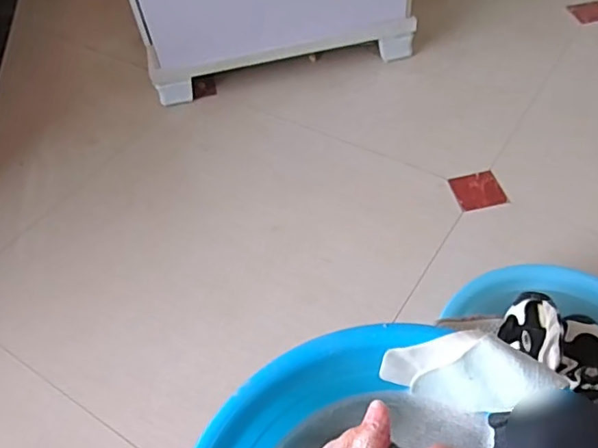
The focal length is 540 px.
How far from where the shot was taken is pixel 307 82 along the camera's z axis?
56.41 inches

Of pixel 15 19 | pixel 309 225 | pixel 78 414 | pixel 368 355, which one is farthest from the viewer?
pixel 15 19

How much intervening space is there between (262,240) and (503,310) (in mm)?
484

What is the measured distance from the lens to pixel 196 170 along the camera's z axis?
4.105 ft

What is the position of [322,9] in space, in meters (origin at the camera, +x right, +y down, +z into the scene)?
(0.056, -0.512, 1.333)

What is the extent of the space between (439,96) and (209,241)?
25.84 inches

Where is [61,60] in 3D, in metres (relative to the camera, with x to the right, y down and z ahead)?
(-0.709, -0.487, 1.664)

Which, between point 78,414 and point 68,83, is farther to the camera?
point 68,83

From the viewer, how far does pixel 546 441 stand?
17.55 inches

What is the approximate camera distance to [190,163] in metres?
1.268

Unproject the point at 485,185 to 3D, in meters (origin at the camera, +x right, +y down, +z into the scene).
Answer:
(0.389, -0.079, 1.134)

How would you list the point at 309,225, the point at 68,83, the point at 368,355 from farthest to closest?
the point at 68,83 → the point at 309,225 → the point at 368,355

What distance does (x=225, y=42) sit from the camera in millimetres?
1349

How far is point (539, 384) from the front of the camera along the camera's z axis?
1.451 ft

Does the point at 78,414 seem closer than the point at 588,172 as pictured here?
Yes

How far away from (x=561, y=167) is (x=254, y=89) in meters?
0.764

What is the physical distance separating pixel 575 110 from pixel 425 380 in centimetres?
93.3

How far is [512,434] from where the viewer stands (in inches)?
18.41

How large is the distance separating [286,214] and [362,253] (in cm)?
18.9

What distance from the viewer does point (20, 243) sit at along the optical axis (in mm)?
1137

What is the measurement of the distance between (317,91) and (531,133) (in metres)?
0.532

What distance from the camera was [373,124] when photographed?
4.338 ft

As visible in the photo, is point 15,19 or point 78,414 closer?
point 78,414
